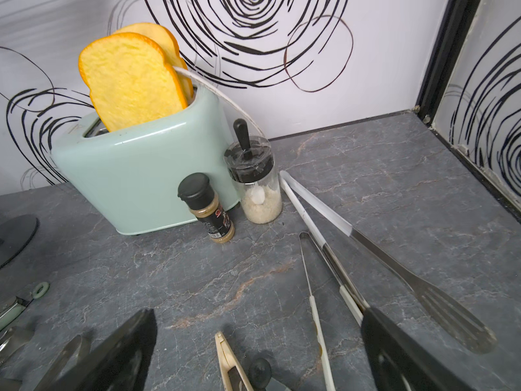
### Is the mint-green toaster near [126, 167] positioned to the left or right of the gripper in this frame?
Left.

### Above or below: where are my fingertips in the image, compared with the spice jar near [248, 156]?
Below.

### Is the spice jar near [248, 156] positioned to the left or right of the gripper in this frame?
Left.

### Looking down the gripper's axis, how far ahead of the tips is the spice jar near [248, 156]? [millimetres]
About 196mm.

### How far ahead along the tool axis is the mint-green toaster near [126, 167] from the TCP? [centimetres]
About 19cm.

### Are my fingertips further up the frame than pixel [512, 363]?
Yes.

